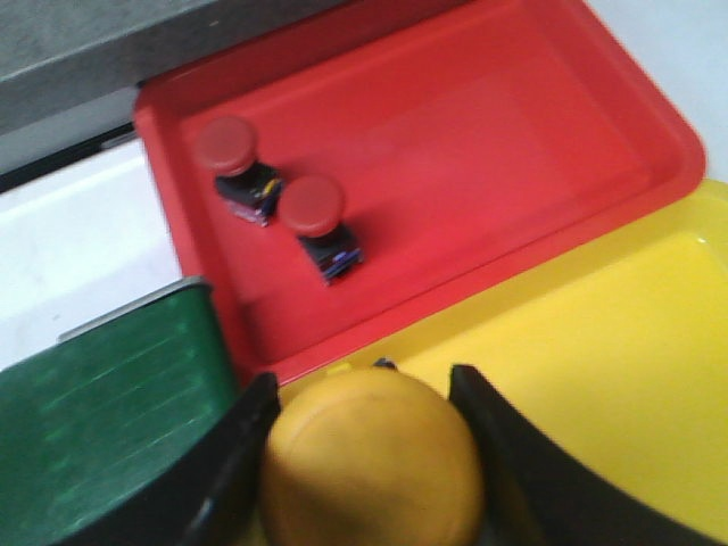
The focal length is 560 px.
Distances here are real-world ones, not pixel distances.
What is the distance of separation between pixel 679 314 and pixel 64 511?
13.79 inches

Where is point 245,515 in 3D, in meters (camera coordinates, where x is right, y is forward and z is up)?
(-0.016, 0.078, -0.035)

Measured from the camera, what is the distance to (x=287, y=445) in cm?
8.8

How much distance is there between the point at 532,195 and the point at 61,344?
11.82 inches

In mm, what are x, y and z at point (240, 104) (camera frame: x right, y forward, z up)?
(-94, 439, 122)

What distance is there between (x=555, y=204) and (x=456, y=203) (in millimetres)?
65

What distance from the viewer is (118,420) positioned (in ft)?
0.919

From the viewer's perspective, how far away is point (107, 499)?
26.5 cm

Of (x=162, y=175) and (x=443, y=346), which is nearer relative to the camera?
(x=443, y=346)

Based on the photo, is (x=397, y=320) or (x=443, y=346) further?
(x=443, y=346)

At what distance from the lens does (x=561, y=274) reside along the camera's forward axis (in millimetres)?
347

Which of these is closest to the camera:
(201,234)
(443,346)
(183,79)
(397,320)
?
(397,320)

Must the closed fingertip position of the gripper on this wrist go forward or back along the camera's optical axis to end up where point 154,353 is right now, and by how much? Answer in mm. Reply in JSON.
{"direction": "forward", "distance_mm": 176}

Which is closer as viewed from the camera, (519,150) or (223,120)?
(223,120)

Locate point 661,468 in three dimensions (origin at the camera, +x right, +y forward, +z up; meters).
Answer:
(0.164, 0.308, -0.113)

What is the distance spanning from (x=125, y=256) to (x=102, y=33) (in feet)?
0.478

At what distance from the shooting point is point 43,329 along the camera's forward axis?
1.244 ft

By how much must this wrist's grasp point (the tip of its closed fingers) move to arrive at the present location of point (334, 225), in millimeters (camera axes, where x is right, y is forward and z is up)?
(-17, 193, 51)

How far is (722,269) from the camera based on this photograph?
0.348m

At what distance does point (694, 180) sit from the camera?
0.342 m

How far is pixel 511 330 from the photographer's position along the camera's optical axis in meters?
0.348

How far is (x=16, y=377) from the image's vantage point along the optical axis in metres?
0.293

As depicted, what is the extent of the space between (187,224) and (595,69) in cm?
30.3

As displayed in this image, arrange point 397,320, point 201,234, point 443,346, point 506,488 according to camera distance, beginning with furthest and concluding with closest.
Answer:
point 201,234 > point 443,346 > point 397,320 > point 506,488

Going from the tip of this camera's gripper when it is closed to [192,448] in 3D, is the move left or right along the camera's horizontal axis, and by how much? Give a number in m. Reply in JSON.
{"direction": "left", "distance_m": 0.028}

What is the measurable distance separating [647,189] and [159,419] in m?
0.325

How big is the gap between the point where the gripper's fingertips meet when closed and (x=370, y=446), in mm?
31
